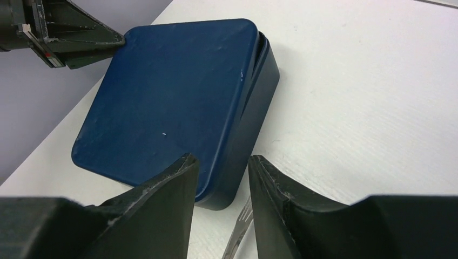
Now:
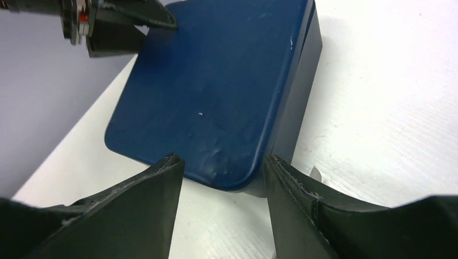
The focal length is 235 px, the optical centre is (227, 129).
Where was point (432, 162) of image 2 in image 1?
[356, 162]
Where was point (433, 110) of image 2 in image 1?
[360, 122]
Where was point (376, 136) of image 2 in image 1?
[318, 141]
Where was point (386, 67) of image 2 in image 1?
[330, 84]
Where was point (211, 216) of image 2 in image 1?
hidden
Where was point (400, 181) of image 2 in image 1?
[332, 177]
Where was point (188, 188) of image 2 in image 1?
hidden
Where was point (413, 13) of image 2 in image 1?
[353, 40]
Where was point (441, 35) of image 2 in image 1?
[370, 61]
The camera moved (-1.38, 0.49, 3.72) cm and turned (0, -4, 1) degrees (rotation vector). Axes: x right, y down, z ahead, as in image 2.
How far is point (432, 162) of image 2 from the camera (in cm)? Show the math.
Match in image 1: (356, 162)
Lens distortion: small
With the camera's turn undone = (356, 162) rotated by (0, 4, -1) degrees = (379, 161)
Disparity in x = 379 - 432 = -53 px
Pixels from centre = 379 - 227 = 152 px
Depth = (focal length × move right - pixels from centre × move ahead) / disparity = (235 × (-1.38) - 152 × 3.72) / (-53) = (-324.3 - 565.44) / (-53) = -889.74 / (-53) = 16.8 cm
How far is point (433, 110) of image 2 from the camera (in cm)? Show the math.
Match in image 1: (360, 122)
Lens distortion: small
With the camera's turn undone = (360, 122) rotated by (0, 4, -1) degrees = (382, 119)
Disparity in x = 382 - 433 = -51 px
Pixels from centre = 382 - 227 = 155 px
Depth = (focal length × move right - pixels from centre × move ahead) / disparity = (235 × (-1.38) - 155 × 3.72) / (-51) = (-324.3 - 576.6) / (-51) = -900.9 / (-51) = 17.7 cm
